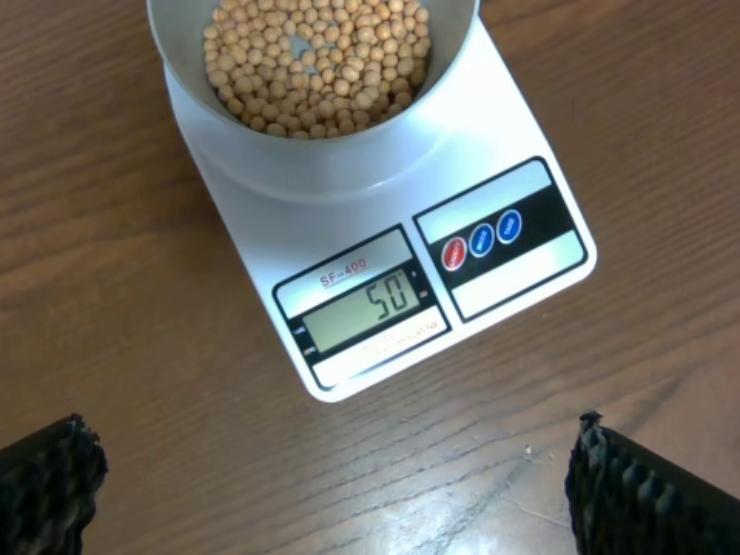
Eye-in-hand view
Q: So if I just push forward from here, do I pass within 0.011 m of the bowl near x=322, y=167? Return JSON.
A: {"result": false}
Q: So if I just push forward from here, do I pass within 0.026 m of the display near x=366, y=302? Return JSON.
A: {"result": false}
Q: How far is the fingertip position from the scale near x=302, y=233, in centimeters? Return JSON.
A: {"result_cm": 14.6}
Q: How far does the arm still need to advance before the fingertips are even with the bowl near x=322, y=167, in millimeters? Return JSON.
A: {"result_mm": 134}
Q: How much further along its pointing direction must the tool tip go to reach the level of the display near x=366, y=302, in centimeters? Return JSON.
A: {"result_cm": 13.2}
